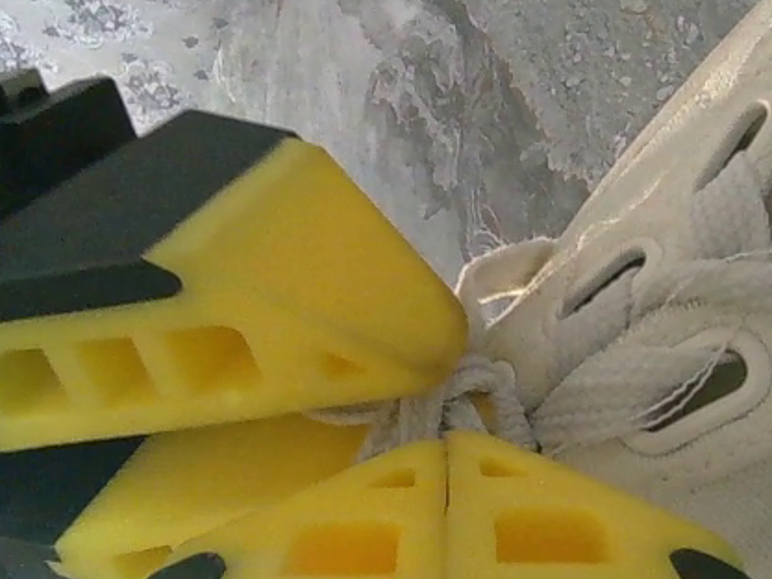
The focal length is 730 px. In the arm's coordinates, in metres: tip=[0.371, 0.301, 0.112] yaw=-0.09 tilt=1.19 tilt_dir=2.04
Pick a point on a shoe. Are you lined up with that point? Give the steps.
Shoe: at (771, 332)
Spot straight below the gripper: (572, 479)
Offset right in the picture ≈ 0.030 m
Offset up in the picture ≈ 0.017 m
Picture right, in the arm's axes = (cos(yaw), sin(yaw)) = (cos(-0.09), sin(-0.09)) = (0.996, -0.090)
Picture up, in the arm's axes = (-sin(yaw), cos(yaw)) = (0.090, 0.996)
Move = offset right × picture right + offset up × picture up = 0.030 × (0.996, -0.090) + 0.017 × (0.090, 0.996) = (0.031, 0.014) m
New position = tip + move = (0.371, 0.301) + (0.031, 0.014) = (0.402, 0.315) m
Length of the move = √(0.031² + 0.014²) = 0.034 m
Lined up (within 0.02 m)? 0.034 ≥ 0.02, so no
